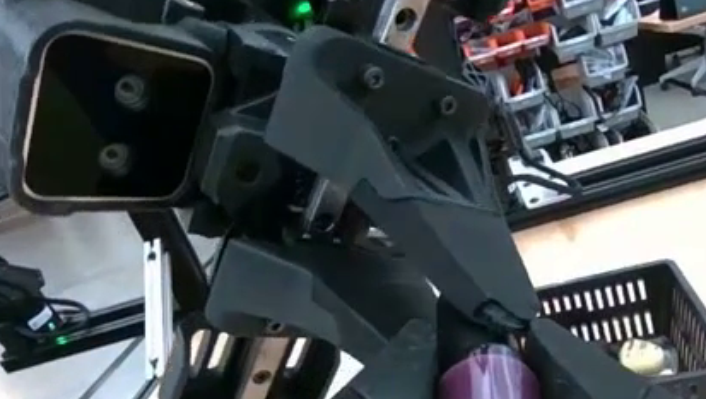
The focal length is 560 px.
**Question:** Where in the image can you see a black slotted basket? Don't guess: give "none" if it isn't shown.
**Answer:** (650, 329)

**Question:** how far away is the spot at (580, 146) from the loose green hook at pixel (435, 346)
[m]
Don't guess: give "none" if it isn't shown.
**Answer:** none

